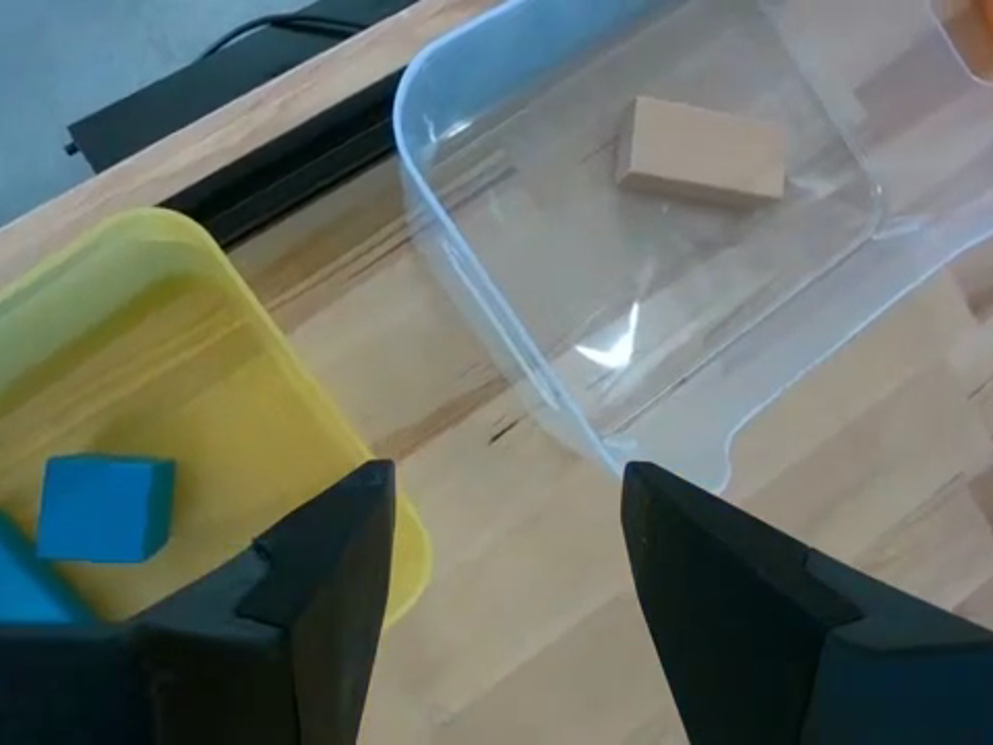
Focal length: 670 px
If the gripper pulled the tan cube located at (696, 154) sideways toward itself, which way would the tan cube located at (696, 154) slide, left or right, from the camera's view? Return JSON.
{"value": "left"}
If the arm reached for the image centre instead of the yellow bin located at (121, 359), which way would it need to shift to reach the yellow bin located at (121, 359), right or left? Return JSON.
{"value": "left"}
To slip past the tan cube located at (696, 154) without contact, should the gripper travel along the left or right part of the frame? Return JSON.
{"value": "left"}
